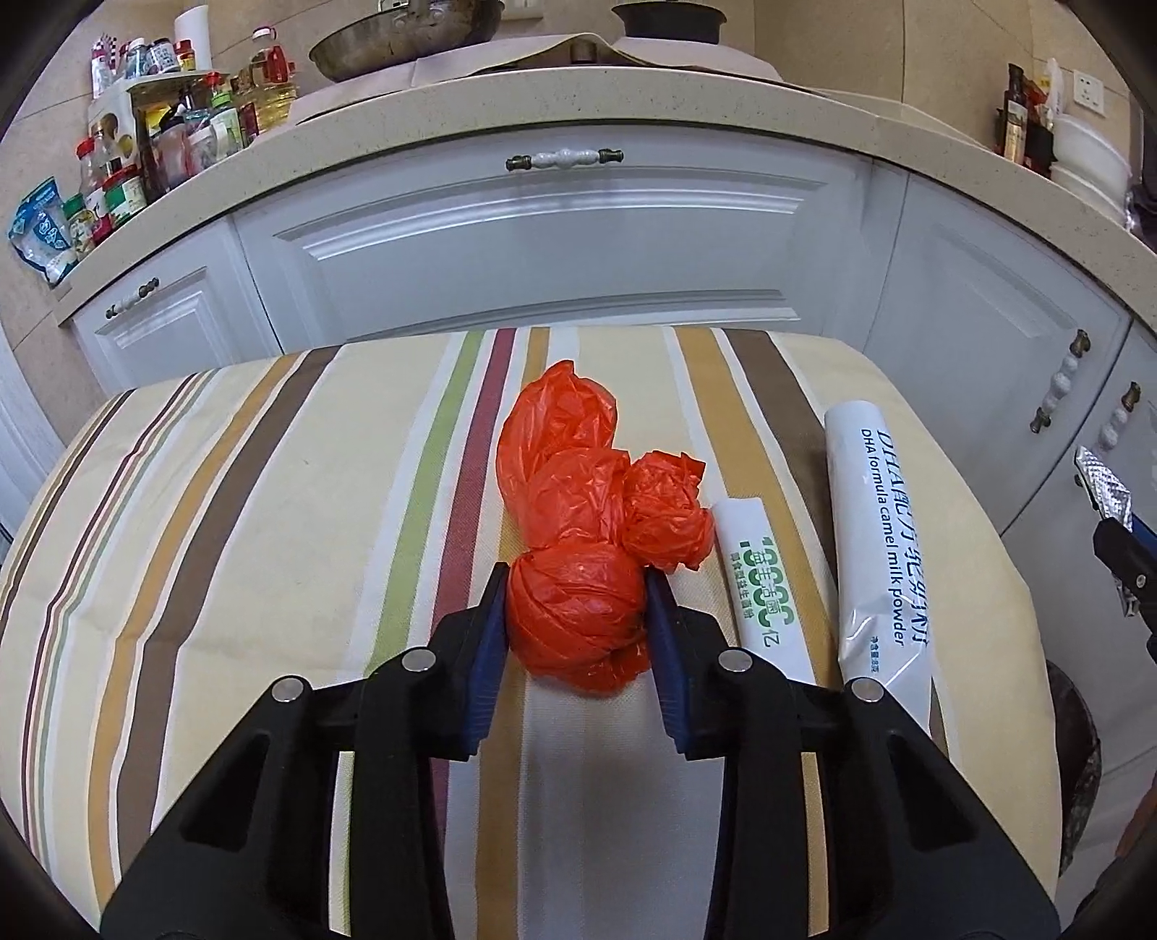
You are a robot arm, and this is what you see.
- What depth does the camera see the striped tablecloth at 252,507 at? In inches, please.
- 6.8 in
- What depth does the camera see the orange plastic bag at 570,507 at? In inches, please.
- 4.3 in
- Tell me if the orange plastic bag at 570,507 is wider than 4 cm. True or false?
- false
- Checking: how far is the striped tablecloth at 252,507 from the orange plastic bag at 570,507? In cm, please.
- 16.8 cm
